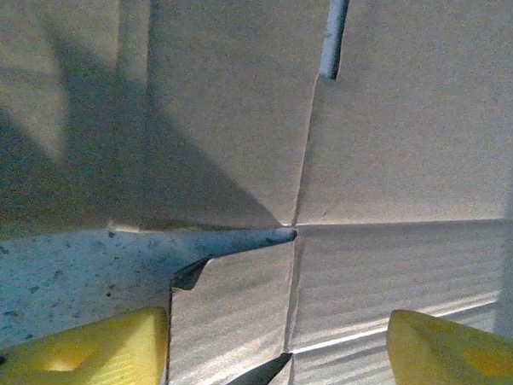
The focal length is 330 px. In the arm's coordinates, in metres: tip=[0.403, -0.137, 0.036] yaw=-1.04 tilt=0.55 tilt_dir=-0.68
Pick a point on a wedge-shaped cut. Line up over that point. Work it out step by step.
Wedge-shaped cut: pixel (230, 243)
Spot straight below the gripper: (242, 287)
Error right in the image ≈ -0.004 m
Error up in the image ≈ 0.017 m
Image right, in the arm's axes = (cos(yaw), sin(yaw)) = (cos(-1.04), sin(-1.04)) = (0.506, -0.862)
Image up, in the arm's axes = (-sin(yaw), cos(yaw)) = (0.862, 0.506)
Move = error right · image right + error up · image up = -0.004 · (0.506, -0.862) + 0.017 · (0.862, 0.506) = (0.013, 0.012) m
Goal = tip + move = (0.403, -0.137) + (0.013, 0.012) = (0.416, -0.125) m
Length of the move = √(0.013² + 0.012²) = 0.018 m
Lined up to begin with (within 0.02 m)? 0.018 < 0.02, so yes
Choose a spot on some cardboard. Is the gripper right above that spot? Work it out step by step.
Cardboard: pixel (383, 128)
Spot straight below the gripper: (242, 287)
Error right in the image ≈ 0.058 m
Error up in the image ≈ 0.052 m
Image right, in the arm's axes = (cos(yaw), sin(yaw)) = (cos(-1.04), sin(-1.04)) = (0.506, -0.862)
Image up, in the arm's axes = (-sin(yaw), cos(yaw)) = (0.862, 0.506)
Move = error right · image right + error up · image up = 0.058 · (0.506, -0.862) + 0.052 · (0.862, 0.506) = (0.074, -0.024) m
Goal = tip + move = (0.403, -0.137) + (0.074, -0.024) = (0.477, -0.161) m
Length of the move = √(0.074² + (-0.024)²) = 0.078 m
Lined up (within 0.02 m)? 0.078 ≥ 0.02, so no
